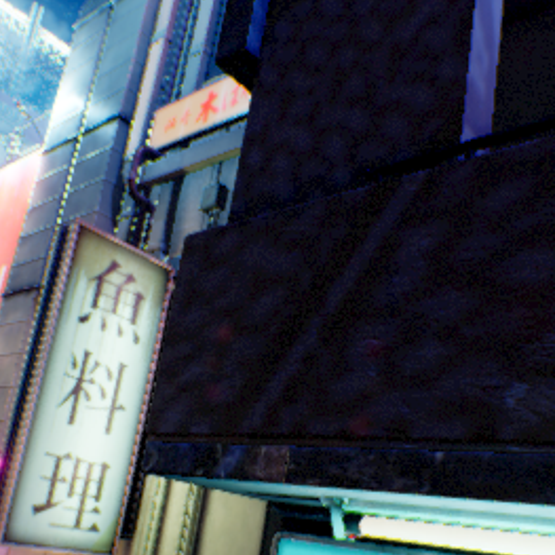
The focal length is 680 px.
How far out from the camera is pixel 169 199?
9.00 metres

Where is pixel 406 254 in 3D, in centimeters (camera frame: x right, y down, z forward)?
(48, -7, 256)

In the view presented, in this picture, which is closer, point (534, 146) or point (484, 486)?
point (484, 486)

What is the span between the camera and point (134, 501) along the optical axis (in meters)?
7.53

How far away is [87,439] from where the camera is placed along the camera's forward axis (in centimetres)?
696

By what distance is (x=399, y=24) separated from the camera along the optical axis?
3.28 metres

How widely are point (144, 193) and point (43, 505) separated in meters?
4.58

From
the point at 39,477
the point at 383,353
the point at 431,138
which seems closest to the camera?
the point at 383,353

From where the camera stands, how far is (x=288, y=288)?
9.55 ft

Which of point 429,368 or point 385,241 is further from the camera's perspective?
point 385,241

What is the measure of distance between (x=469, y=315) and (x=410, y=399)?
1.14ft

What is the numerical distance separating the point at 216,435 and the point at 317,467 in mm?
569

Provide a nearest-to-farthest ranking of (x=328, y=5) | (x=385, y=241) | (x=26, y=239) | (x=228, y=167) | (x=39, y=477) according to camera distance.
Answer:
(x=385, y=241) < (x=328, y=5) < (x=39, y=477) < (x=228, y=167) < (x=26, y=239)

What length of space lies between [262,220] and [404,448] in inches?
53.6

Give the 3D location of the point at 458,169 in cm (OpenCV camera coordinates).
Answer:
(67, -38, 256)

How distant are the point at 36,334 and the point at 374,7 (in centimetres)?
503

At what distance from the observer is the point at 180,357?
10.5 ft

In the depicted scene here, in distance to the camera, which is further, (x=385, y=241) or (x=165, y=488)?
(x=165, y=488)

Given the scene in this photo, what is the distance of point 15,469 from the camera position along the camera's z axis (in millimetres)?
6322

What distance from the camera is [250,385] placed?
9.29 ft

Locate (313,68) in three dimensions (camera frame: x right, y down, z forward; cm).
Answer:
(18, -102, 359)

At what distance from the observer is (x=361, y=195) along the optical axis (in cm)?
284

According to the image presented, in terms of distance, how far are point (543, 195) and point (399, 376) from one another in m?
0.76
